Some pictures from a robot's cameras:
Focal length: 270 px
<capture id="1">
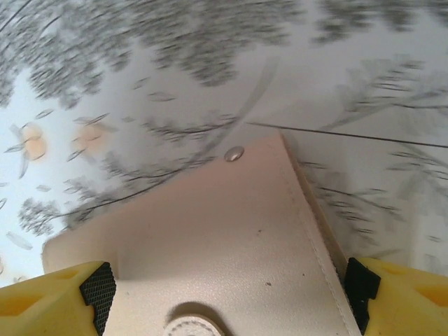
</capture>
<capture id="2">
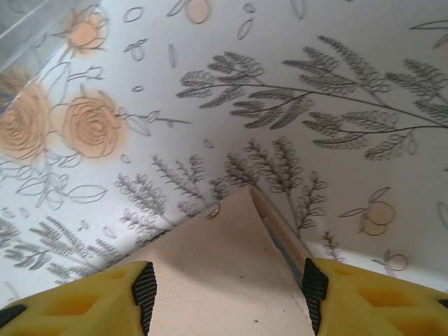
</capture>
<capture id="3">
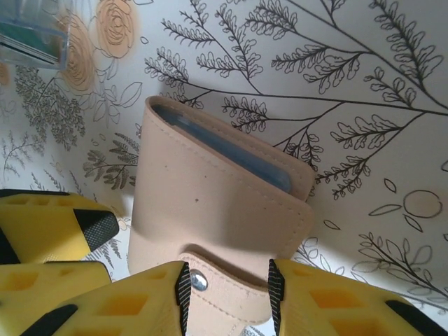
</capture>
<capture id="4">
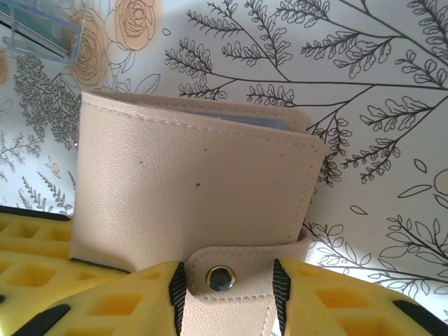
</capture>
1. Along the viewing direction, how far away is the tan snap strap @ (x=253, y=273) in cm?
9.2 cm
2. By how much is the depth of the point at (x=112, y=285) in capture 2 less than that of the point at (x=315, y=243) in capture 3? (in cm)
2.9 cm
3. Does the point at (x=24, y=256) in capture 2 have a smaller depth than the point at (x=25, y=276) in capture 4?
no
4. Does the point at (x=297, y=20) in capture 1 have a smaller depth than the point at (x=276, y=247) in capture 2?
yes
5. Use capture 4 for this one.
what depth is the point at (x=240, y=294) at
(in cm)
9.5 cm
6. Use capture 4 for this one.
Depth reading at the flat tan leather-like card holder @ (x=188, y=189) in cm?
8.6 cm
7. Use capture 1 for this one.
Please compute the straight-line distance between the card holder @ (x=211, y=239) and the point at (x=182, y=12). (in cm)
7.8 cm
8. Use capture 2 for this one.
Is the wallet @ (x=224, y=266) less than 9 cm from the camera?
no
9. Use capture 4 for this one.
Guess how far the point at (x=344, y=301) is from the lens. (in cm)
7.1 cm
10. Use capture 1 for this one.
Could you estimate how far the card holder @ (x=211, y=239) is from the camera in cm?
9.4 cm
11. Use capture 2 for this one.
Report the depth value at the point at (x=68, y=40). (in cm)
11.1 cm
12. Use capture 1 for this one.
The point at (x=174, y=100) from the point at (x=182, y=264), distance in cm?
5.9 cm
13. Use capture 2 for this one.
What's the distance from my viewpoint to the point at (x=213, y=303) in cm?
11.9 cm
